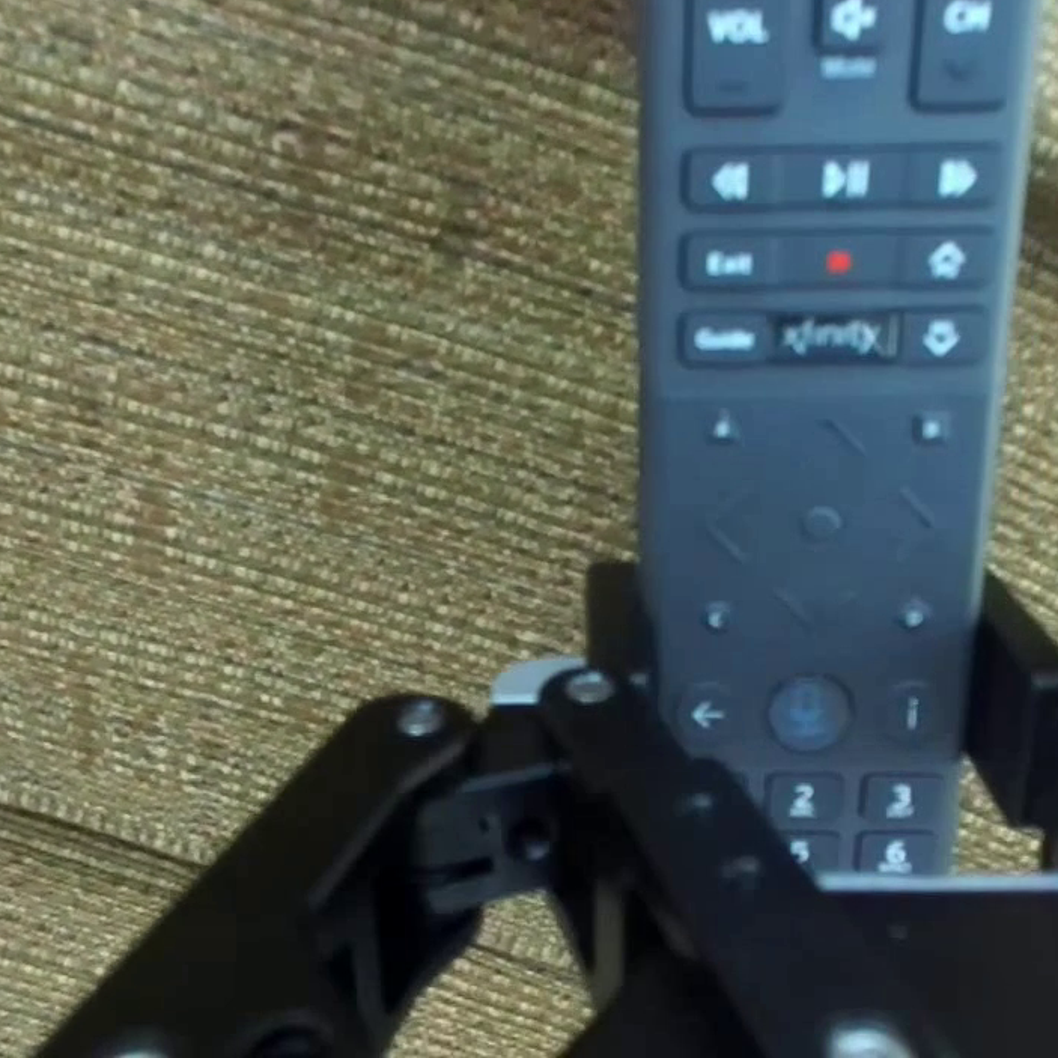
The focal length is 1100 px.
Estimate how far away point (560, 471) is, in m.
0.189
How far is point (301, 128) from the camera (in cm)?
17.1
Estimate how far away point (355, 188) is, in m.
0.174
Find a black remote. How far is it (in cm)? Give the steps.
Position in the image: (837, 89)
Opposite edges: (639, 423), (998, 425)
Apparent size = √((998 − 639)² + (425 − 423)²) = 359 px
True size ≈ 4.5 cm
Distance = focal length × true size ÷ apparent size = 1100 × 4.5 ÷ 359 = 13.8 cm
